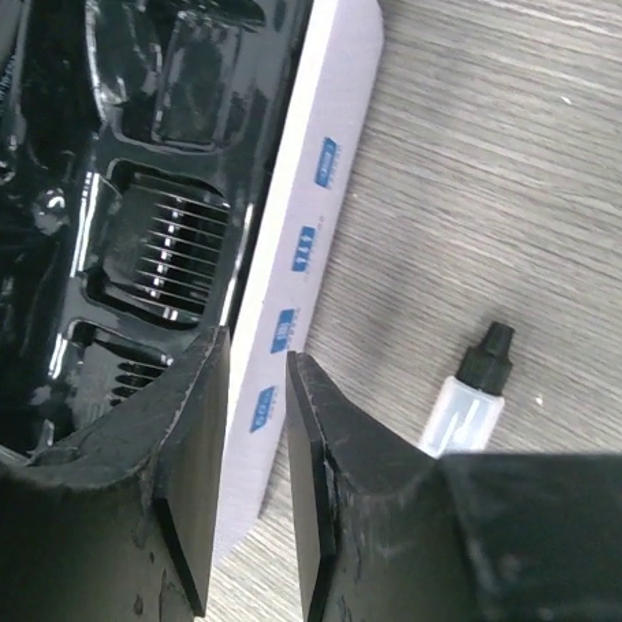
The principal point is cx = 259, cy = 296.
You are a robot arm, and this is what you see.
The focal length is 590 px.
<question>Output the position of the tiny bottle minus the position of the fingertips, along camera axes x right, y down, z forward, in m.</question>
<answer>(0.073, 0.022, 0.049)</answer>
